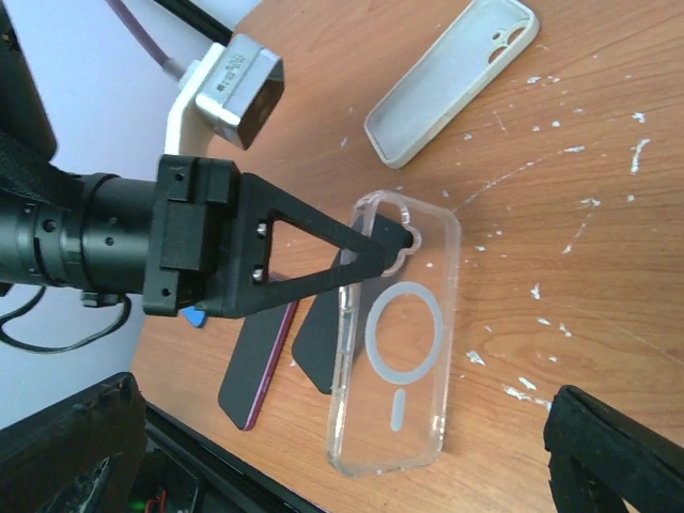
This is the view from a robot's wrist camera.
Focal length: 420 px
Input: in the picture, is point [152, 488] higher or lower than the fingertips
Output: Lower
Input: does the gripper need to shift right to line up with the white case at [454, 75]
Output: Yes
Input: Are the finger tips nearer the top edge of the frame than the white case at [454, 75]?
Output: No
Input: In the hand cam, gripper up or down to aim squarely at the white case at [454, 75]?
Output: Up
